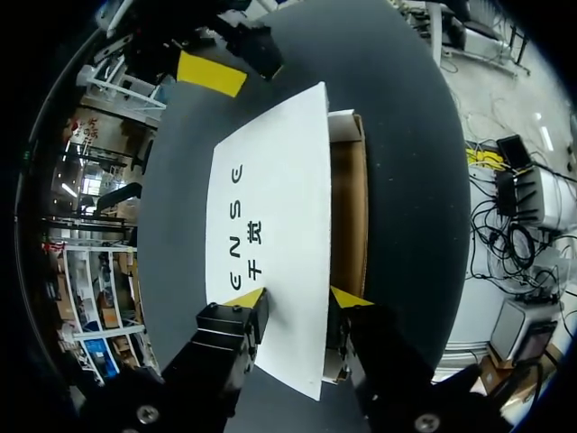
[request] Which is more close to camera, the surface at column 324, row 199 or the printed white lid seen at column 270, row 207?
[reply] surface at column 324, row 199
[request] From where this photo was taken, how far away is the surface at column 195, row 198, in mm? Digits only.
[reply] 270
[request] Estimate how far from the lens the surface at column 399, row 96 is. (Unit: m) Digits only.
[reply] 0.136
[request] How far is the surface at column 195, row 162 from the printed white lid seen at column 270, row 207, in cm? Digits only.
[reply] 24.2
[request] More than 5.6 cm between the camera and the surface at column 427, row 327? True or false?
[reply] True.
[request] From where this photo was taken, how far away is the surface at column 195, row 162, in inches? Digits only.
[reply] 11.1
